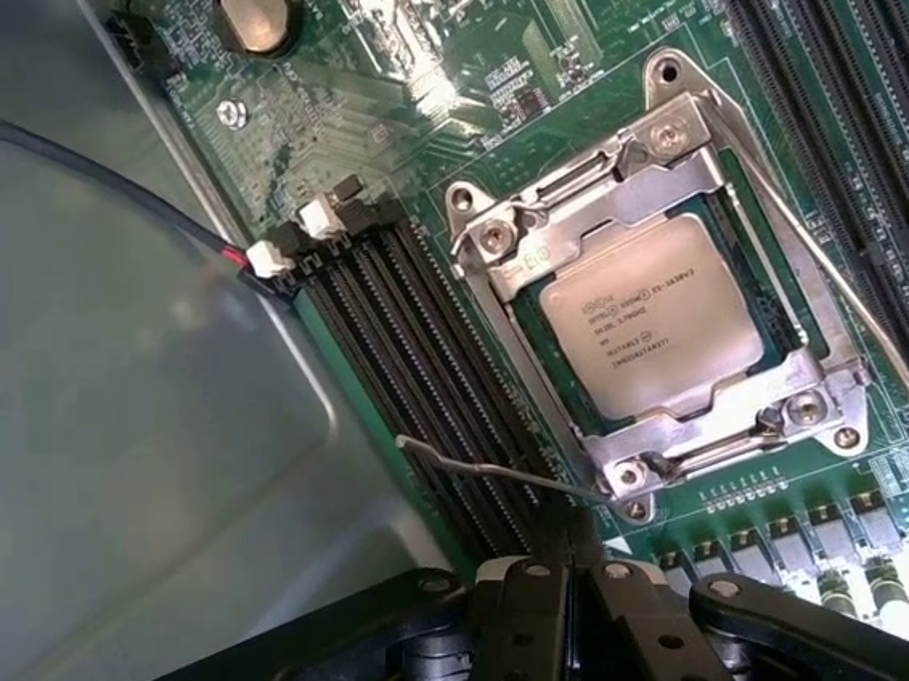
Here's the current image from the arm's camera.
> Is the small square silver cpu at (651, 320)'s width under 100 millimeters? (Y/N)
Y
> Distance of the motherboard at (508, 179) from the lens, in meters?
0.158 meters
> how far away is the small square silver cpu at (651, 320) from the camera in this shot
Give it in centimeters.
15.0 centimeters
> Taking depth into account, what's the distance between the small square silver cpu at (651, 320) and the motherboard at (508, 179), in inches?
2.0 inches
